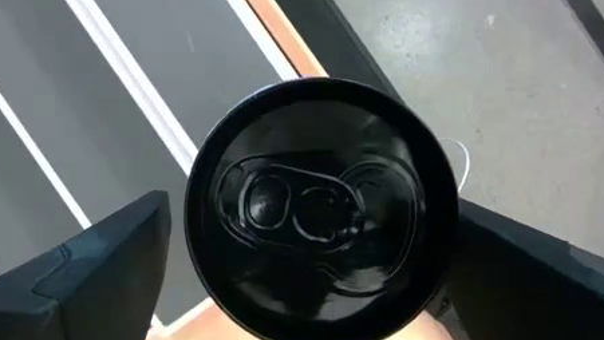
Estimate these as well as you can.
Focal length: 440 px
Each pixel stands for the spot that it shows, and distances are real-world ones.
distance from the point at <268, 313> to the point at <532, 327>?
roughly 51 millimetres
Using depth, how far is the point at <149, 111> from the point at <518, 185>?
roughly 1299 millimetres
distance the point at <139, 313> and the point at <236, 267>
roughly 23 millimetres
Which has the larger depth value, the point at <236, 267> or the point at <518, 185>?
the point at <518, 185>
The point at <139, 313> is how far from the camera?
roughly 86 millimetres
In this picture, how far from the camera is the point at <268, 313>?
roughly 99 millimetres
